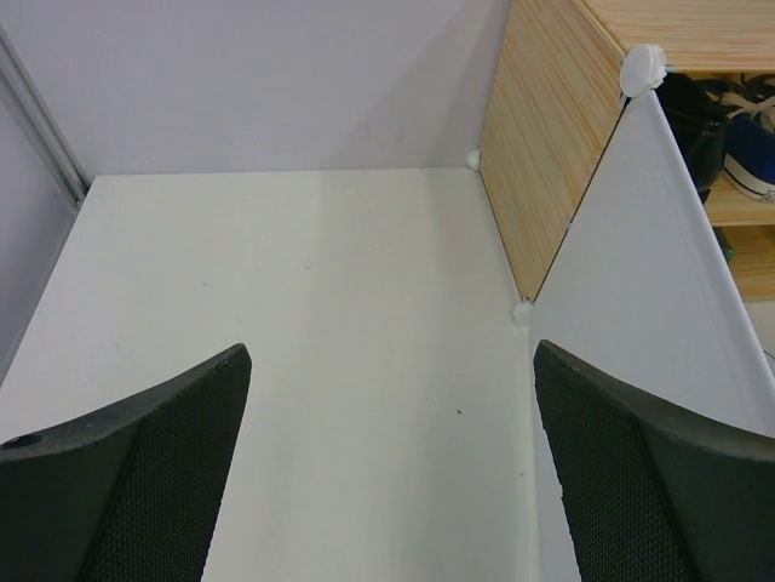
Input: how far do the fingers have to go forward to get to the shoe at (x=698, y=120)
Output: 31.3 centimetres
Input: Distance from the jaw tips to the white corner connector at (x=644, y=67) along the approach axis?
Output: 25.7 centimetres
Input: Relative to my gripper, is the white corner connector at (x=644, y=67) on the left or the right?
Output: Right
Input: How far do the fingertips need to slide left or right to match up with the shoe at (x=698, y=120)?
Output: 27.9 centimetres to the right
